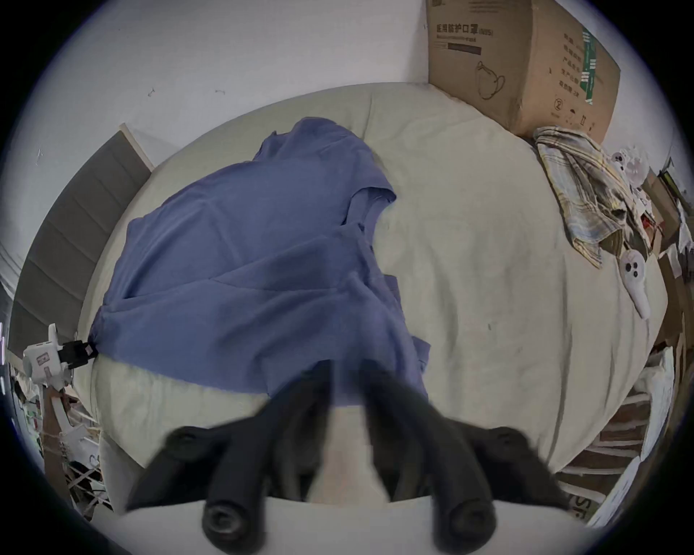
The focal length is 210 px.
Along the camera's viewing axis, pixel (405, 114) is 36.8 centimetres out.
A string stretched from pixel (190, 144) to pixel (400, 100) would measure 94.4 centimetres.
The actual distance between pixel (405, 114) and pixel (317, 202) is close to 37.2 centimetres.
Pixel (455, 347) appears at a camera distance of 14.8 centimetres.
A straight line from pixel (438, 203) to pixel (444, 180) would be 5.4 centimetres long.
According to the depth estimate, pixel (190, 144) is 65.6 centimetres from the camera.
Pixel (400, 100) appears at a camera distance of 43.0 centimetres.
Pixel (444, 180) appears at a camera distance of 24.0 centimetres.
